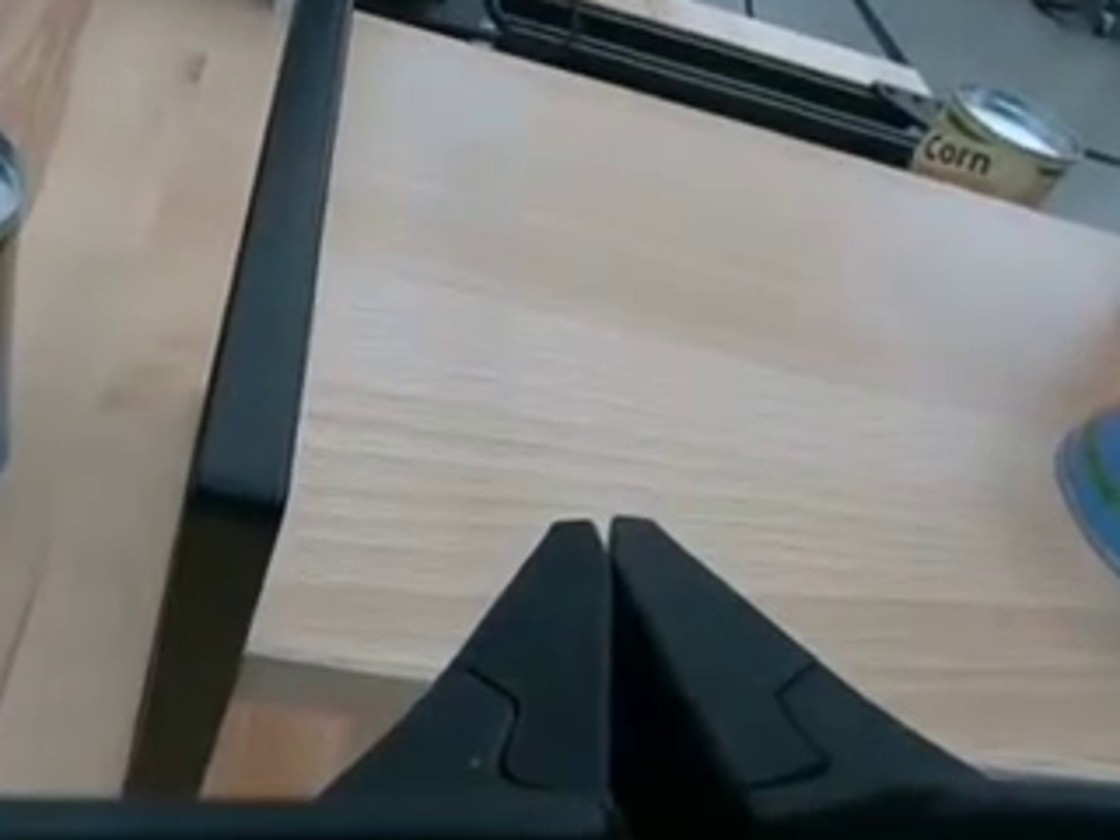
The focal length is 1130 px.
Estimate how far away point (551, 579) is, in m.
0.089
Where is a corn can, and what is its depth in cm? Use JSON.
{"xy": [999, 148], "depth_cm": 53.3}
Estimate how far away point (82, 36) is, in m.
0.520
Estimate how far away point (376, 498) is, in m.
0.172
